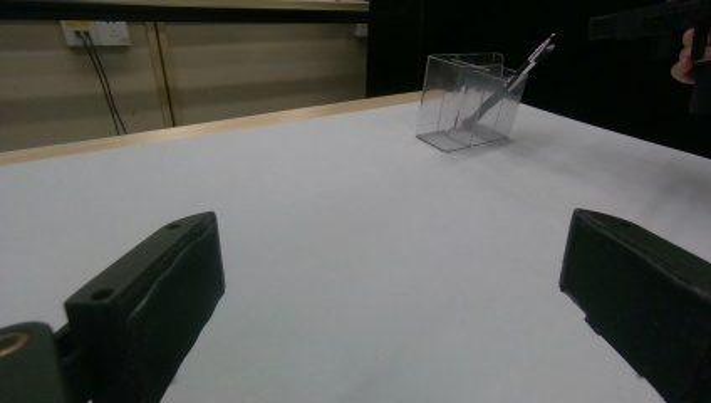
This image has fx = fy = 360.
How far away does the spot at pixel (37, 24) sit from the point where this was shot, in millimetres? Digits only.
1054
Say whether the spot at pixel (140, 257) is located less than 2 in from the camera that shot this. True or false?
false
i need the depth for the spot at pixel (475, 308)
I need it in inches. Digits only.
9.0
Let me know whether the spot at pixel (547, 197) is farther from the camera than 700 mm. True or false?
false
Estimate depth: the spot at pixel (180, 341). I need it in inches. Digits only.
2.8
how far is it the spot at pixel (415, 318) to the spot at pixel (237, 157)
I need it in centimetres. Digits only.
25.5
